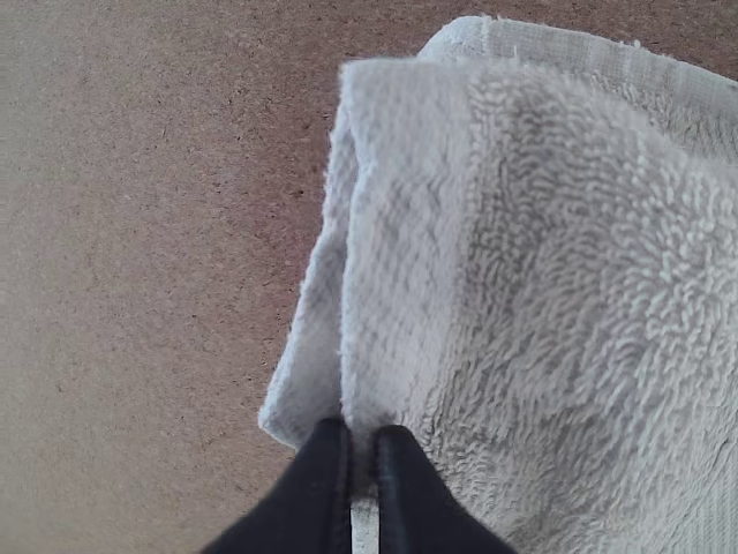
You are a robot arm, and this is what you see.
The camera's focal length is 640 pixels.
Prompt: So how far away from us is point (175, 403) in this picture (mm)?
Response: roughly 186 millimeters

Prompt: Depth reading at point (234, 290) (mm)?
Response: roughly 172 millimeters

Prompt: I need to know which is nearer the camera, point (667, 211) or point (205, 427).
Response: point (667, 211)

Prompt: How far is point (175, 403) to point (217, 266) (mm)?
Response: roughly 47 millimeters

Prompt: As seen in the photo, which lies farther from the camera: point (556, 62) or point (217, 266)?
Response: point (217, 266)

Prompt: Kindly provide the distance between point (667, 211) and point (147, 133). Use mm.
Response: roughly 148 millimeters

